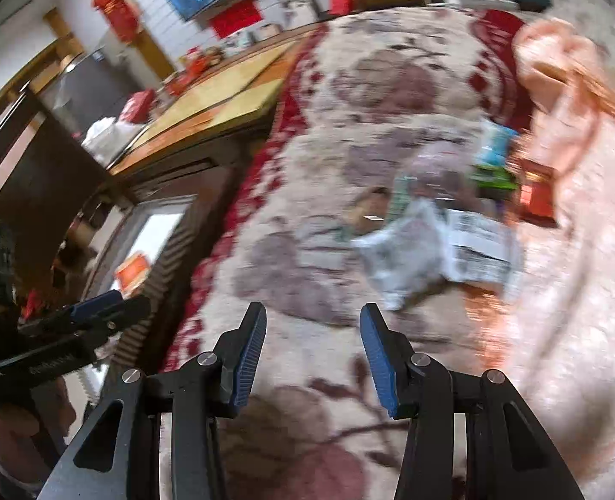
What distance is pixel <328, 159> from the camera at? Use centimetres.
32.5
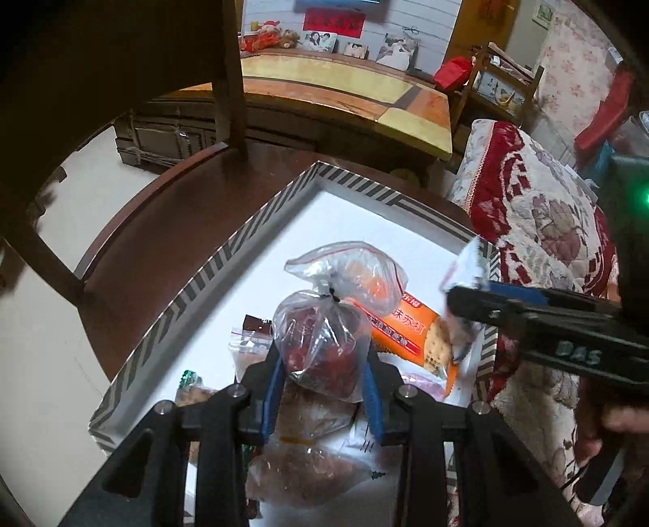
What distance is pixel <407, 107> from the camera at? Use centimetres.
51.0
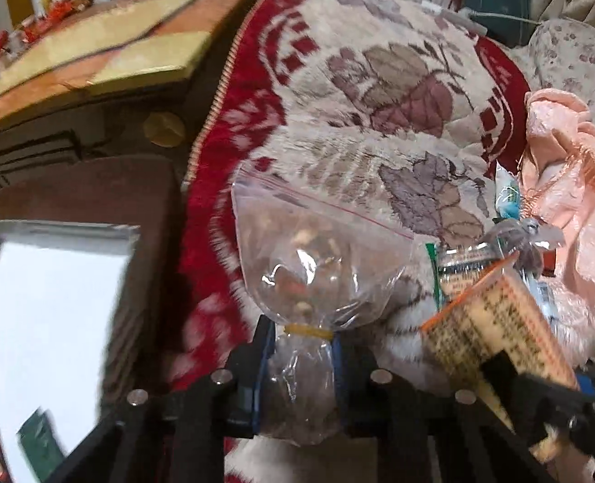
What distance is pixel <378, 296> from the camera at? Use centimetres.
10.7
